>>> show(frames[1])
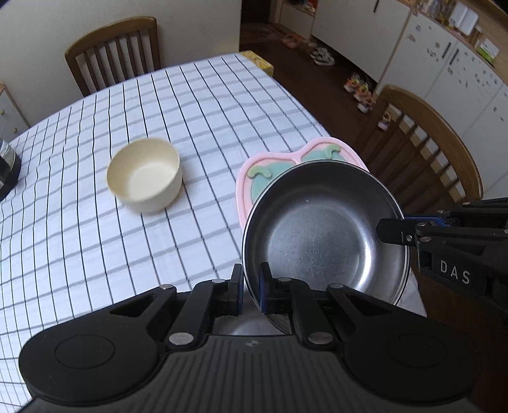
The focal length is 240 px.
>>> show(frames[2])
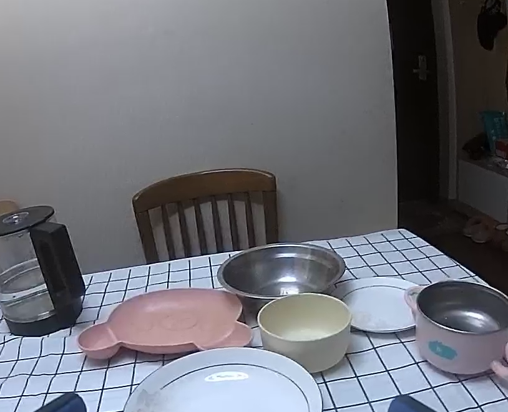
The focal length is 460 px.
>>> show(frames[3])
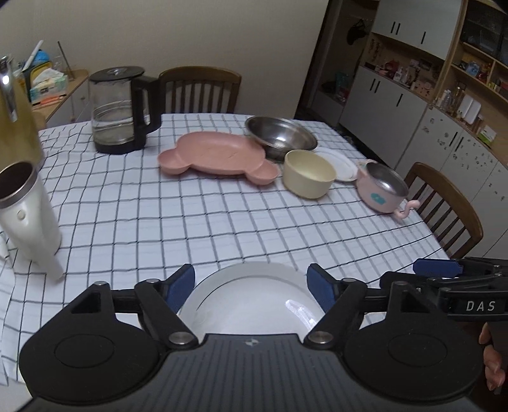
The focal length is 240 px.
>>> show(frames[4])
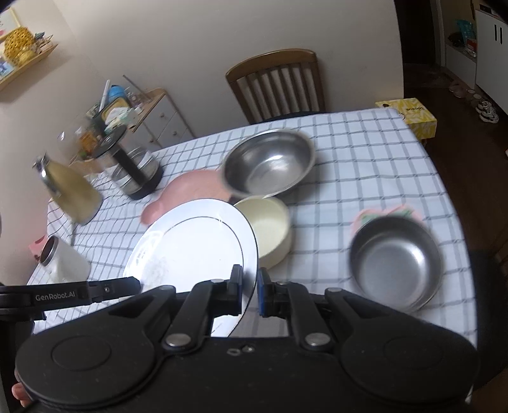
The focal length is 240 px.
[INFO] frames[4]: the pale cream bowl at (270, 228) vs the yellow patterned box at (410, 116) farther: the yellow patterned box
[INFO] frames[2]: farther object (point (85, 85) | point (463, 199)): point (463, 199)
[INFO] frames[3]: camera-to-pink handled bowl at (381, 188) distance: 444mm
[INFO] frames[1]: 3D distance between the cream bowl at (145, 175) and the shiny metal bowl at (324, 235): 298mm
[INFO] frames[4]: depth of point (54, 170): 521mm
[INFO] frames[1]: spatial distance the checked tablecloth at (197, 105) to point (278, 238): 373mm
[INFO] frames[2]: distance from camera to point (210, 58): 1367mm
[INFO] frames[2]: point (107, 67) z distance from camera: 1318mm
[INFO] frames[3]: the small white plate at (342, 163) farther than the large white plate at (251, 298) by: 326mm
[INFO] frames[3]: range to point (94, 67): 830mm
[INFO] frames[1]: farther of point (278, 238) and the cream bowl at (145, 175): the cream bowl at (145, 175)
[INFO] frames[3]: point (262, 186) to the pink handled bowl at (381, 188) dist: 252mm
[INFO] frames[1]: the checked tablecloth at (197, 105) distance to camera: 436mm
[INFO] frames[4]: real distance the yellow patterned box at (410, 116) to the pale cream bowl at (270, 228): 1009mm
